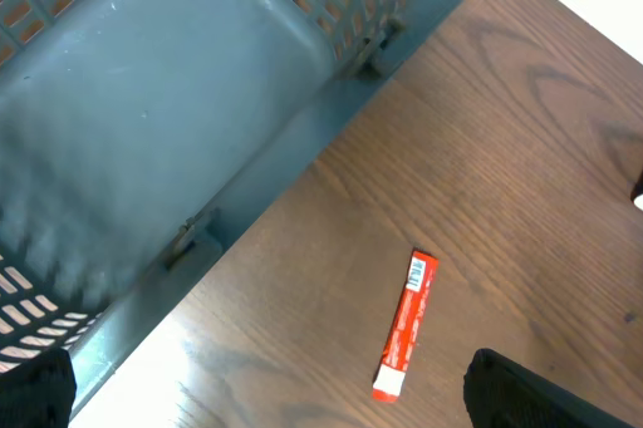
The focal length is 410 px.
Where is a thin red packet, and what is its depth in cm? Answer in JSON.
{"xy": [399, 345], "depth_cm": 42.6}
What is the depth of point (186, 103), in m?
0.42
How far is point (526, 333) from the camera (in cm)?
44.3
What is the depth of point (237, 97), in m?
0.43
